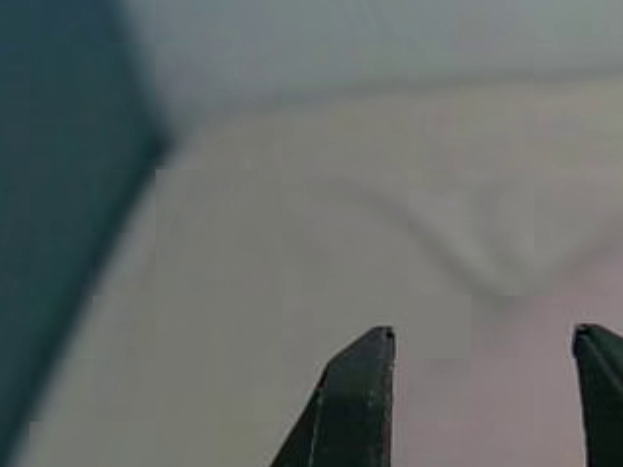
How far does point (x=342, y=416) lie from the point of view of this shot?
[A] 18.5cm
[B] 3.9cm
[C] 8.5cm
C
Where along the depth axis is point (x=306, y=196), counting from the camera?
[A] 80.1cm
[B] 38.0cm
[C] 18.0cm
A
Now determine: point (x=389, y=40) or point (x=346, y=426), which is farther from the camera?
[A] point (x=389, y=40)
[B] point (x=346, y=426)
A
Estimate the distance from the camera to point (x=229, y=32).
[A] 55.7cm
[B] 90.5cm
B
